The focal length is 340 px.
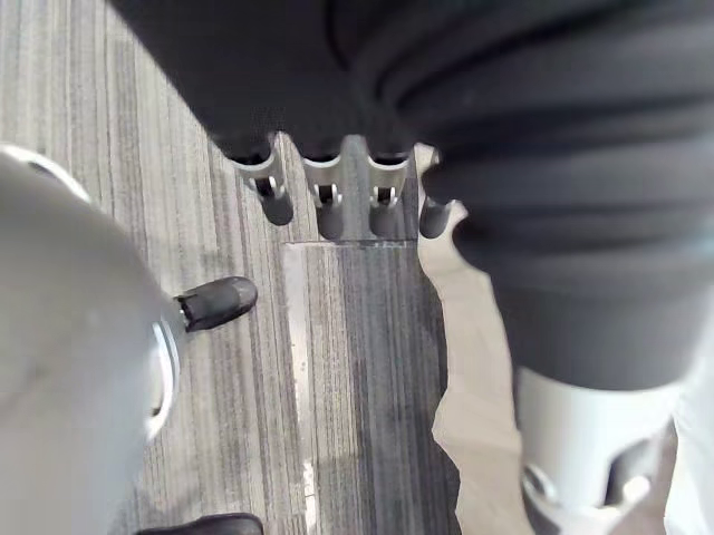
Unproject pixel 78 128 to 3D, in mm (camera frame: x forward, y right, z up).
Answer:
(479, -411, 211)

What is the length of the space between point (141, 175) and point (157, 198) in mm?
40

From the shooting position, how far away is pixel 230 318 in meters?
0.53

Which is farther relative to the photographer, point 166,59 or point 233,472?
point 233,472

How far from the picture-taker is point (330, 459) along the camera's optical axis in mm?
576

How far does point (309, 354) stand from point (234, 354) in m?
0.12

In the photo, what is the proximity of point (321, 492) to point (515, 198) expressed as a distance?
643 mm

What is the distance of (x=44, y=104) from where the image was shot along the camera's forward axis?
464 mm

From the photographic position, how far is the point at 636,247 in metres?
0.04

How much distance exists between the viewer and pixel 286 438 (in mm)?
554

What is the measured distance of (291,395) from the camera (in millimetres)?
562

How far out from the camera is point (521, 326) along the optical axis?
6.1cm

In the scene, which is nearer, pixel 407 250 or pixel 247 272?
pixel 247 272

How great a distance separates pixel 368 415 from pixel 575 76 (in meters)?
0.62

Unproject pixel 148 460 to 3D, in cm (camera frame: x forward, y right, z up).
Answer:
(48.4, -31.3, -26.3)

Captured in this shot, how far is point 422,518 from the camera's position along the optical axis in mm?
619

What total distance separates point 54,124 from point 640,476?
68.1 cm

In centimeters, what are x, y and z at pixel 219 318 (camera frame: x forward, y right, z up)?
(51.0, -22.4, -6.2)

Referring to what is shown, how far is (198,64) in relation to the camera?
0.210ft

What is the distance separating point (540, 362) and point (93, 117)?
65.3 cm
